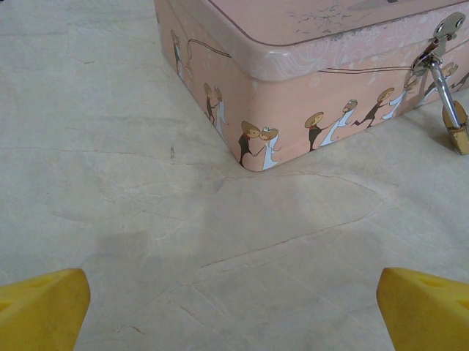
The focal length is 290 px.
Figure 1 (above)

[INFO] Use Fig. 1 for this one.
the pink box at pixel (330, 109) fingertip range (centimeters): 12.2
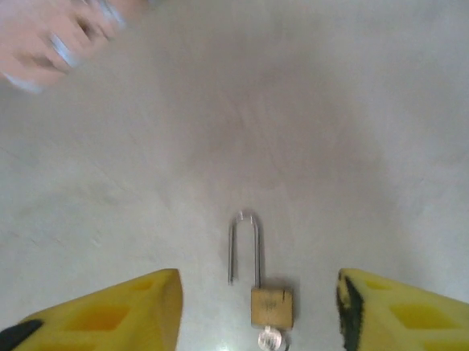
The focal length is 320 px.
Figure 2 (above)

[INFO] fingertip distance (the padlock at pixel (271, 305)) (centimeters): 14.1
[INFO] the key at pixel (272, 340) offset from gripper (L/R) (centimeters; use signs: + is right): 1.2
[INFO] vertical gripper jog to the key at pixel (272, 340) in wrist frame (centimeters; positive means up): -14.0
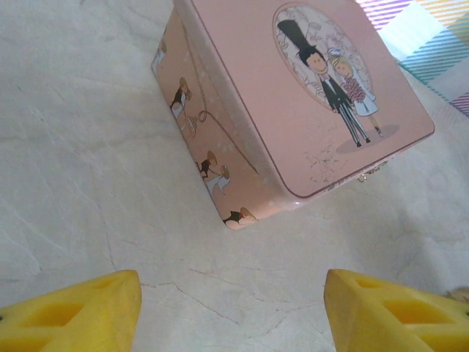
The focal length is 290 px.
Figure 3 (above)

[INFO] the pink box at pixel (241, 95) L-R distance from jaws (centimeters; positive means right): 0.7
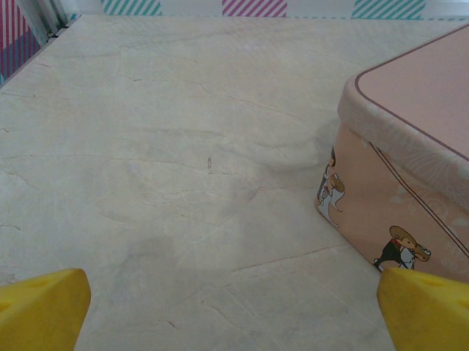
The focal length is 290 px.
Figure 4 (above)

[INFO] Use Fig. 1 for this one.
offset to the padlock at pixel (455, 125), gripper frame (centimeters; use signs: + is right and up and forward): [14.8, 2.0, 11.4]
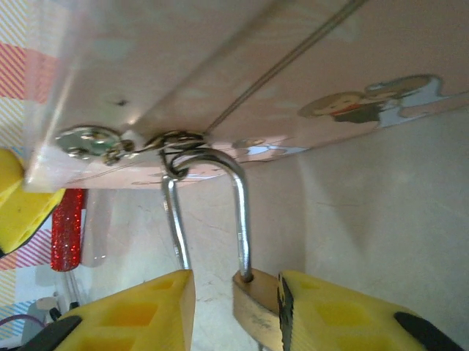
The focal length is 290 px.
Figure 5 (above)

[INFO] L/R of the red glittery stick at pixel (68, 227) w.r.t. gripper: left
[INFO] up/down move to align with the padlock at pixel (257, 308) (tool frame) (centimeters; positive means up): -1.1
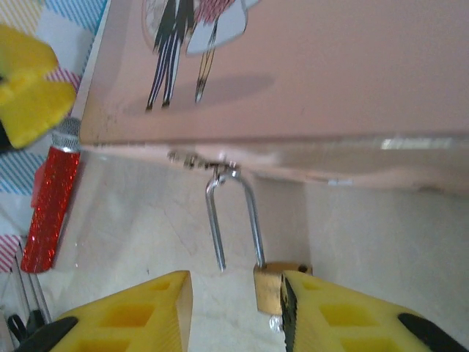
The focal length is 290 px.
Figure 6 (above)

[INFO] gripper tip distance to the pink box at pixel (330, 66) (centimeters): 7.1
